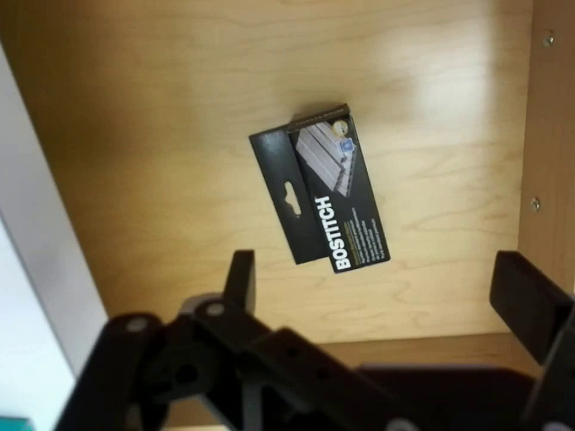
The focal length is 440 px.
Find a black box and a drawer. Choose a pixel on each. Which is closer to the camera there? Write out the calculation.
Black box: at (322, 188), depth ≈ 30.5 cm
Drawer: at (559, 149), depth ≈ 25.1 cm
Depths: 25.1 < 30.5
Closer to the camera: drawer
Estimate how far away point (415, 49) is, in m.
0.28
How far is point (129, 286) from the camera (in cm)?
37.9
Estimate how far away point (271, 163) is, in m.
0.30
